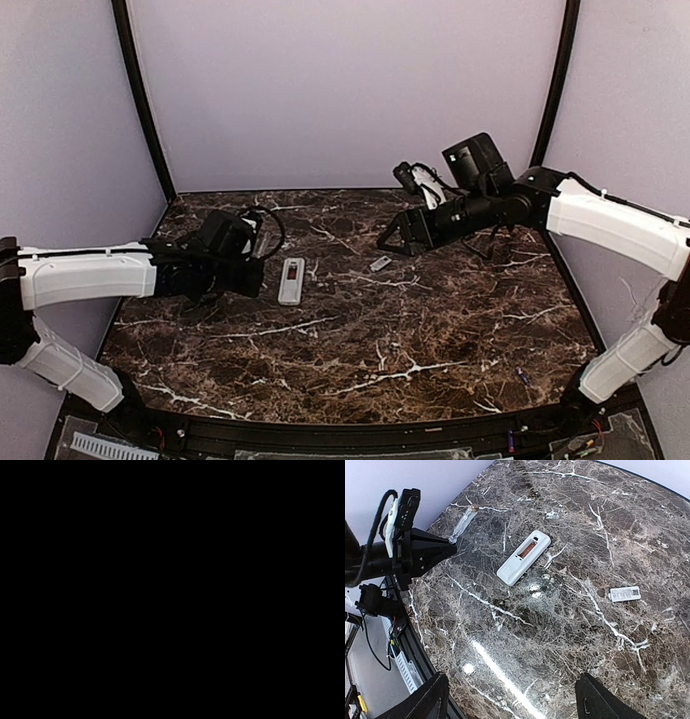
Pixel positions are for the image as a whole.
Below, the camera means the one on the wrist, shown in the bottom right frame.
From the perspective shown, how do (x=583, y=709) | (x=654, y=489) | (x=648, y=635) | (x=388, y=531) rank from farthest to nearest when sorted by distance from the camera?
1. (x=654, y=489)
2. (x=648, y=635)
3. (x=388, y=531)
4. (x=583, y=709)

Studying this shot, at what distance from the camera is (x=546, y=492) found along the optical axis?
436 millimetres

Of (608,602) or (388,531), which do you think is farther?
(608,602)

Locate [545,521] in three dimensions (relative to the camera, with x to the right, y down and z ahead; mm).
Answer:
(77, -158, 404)

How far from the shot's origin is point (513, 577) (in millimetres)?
368

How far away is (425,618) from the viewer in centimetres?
45.8

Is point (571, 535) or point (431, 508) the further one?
point (431, 508)

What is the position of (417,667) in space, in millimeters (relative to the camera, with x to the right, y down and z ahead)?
(-250, 205, 414)

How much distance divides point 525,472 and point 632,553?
0.414 metres

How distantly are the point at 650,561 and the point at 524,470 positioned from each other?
0.460 meters

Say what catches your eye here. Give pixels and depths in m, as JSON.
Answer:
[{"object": "remote", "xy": [516, 565], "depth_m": 0.369}, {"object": "reddish batteries", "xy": [528, 549], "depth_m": 0.377}]

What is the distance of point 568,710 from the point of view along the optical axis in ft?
0.842

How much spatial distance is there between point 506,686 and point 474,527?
0.413 metres

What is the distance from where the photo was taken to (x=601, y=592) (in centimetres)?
30.3

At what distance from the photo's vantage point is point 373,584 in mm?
430

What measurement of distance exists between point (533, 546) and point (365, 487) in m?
0.569

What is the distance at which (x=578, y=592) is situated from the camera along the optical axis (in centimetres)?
32.2

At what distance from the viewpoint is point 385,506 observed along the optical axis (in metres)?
0.486
